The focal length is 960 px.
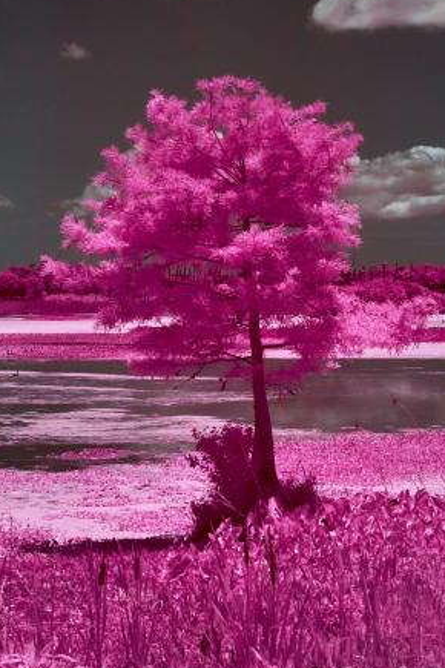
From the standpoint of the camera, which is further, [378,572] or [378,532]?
[378,532]

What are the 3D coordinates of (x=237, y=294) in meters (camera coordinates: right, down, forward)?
(0.30, -0.82, 19.55)

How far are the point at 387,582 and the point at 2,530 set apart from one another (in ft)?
40.0

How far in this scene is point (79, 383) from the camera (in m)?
51.3

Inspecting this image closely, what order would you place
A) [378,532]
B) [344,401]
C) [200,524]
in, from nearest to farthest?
[378,532]
[200,524]
[344,401]

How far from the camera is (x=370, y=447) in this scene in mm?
28839

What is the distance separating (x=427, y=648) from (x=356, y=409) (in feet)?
114

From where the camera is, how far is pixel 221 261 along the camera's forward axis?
19277 millimetres

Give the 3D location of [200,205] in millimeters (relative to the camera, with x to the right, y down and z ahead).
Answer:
(-446, -2578, 19098)

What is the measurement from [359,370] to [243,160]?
133 feet

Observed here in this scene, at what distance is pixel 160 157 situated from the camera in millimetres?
19951

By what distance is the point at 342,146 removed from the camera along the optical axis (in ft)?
65.2

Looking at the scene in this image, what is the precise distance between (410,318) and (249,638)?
52.0 feet

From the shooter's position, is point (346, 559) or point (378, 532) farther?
point (378, 532)

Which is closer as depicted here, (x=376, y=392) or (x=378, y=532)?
(x=378, y=532)

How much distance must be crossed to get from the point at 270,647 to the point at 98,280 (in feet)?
49.7

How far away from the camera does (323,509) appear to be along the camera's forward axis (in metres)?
12.8

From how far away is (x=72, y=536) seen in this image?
1821 centimetres

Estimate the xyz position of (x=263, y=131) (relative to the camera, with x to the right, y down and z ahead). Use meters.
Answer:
(0.86, -4.27, 20.03)

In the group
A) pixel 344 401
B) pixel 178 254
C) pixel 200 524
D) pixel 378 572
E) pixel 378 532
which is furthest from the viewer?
pixel 344 401

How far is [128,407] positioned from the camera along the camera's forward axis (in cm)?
4042

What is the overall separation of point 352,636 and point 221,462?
46.3 feet

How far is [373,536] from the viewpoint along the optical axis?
968cm
